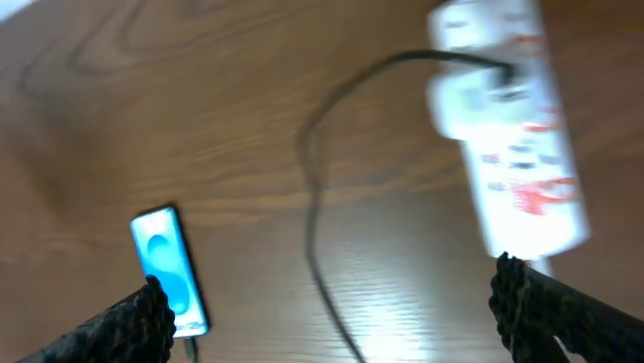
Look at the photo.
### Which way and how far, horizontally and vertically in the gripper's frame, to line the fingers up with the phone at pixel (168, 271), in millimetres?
It's 184 mm to the left and 193 mm down in the gripper's frame.

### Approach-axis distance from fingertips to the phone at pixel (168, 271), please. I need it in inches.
9.4 in.

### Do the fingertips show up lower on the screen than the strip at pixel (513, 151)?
Yes.

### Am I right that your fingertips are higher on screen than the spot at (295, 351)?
Yes.

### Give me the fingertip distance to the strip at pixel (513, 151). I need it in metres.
Approximately 0.219 m.

